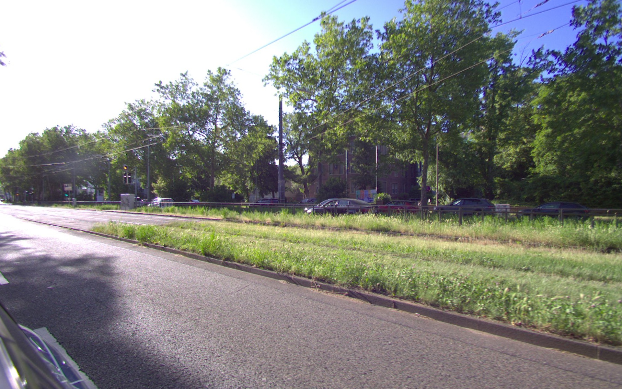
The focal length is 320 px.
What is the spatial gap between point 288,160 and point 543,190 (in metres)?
37.5

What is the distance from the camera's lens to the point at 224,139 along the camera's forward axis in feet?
135

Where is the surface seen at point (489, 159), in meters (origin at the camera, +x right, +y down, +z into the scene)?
(21.72, -3.87, 38.41)

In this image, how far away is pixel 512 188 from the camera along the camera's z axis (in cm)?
3539

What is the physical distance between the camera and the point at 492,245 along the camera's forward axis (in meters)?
9.11

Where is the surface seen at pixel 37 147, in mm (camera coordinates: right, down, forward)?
(-65631, -10727, 78784)

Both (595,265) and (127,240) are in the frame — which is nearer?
(595,265)

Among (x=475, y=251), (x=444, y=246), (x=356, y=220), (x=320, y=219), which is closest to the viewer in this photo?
(x=475, y=251)

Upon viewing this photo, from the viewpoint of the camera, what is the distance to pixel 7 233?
14382 millimetres

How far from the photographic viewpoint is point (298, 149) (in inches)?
2405

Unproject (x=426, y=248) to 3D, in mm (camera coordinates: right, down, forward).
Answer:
(3050, 1354, 8223)

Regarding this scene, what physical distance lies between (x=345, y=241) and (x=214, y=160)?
38906 millimetres

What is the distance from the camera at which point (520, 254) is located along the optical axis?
741 centimetres

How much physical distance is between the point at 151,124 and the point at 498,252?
51.4 m

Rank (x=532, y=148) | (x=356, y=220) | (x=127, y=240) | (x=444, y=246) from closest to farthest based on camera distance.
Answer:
1. (x=444, y=246)
2. (x=127, y=240)
3. (x=356, y=220)
4. (x=532, y=148)

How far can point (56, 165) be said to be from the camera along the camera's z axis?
74454 millimetres

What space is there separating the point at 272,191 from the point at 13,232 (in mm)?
44450

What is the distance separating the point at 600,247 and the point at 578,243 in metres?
0.43

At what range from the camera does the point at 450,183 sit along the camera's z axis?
37405mm

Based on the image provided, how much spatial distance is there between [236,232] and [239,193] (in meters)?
51.1

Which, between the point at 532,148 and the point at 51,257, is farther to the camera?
the point at 532,148

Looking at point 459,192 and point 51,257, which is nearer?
point 51,257

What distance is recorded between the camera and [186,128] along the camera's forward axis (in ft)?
139
